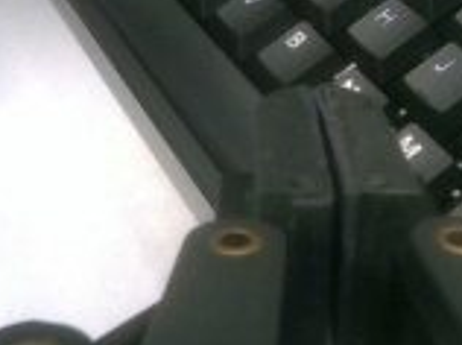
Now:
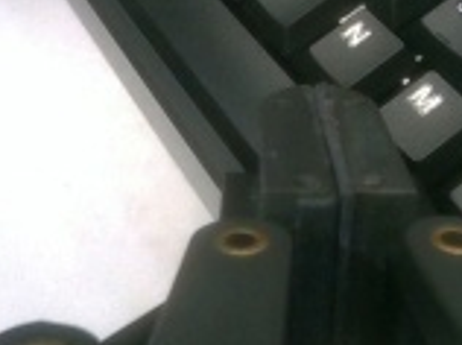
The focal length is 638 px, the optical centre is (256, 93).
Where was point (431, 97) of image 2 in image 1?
[412, 145]
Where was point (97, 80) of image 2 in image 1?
[118, 131]
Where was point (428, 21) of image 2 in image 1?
[409, 79]
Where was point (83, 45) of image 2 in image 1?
[104, 99]
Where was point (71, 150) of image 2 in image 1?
[94, 194]
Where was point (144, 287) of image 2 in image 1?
hidden
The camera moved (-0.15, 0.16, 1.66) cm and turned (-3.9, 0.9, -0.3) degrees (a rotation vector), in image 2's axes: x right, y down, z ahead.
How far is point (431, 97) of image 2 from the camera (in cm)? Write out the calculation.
Same point in image 1: (412, 145)
Lens distortion: small
Without the rotation = (412, 145) rotated by (3.9, -0.9, 0.3) degrees = (401, 102)
Shift in x = 401 - 431 = -30 px
Pixels from centre = 401 - 256 = 145 px
Depth = (focal length × move right - pixels from centre × move ahead) / shift = (638 × (-0.15) - 145 × 1.66) / (-30) = (-95.7 - 240.7) / (-30) = -336.4 / (-30) = 11.2 cm
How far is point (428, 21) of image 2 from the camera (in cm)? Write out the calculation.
Same point in image 1: (409, 79)
Lens distortion: small
Without the rotation = (409, 79) rotated by (3.9, -0.9, 0.3) degrees = (399, 36)
Shift in x = 399 - 428 = -29 px
Pixels from centre = 399 - 256 = 143 px
Depth = (focal length × move right - pixels from centre × move ahead) / shift = (638 × (-0.15) - 143 × 1.66) / (-29) = (-95.7 - 237.38) / (-29) = -333.08 / (-29) = 11.5 cm
